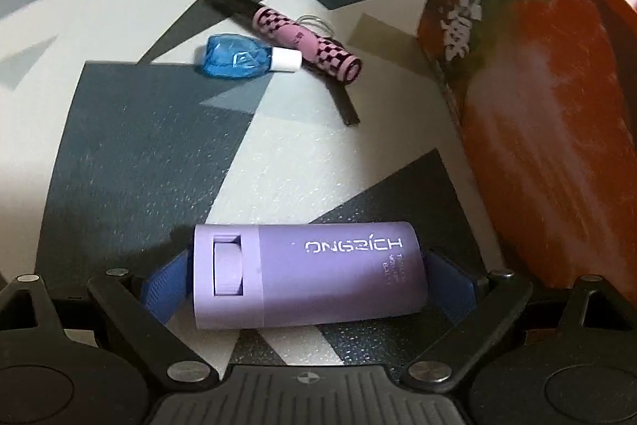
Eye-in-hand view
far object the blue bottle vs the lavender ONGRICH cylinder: The blue bottle.
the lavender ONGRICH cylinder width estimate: 1.4 inches.
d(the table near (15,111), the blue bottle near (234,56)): 5.2 inches.
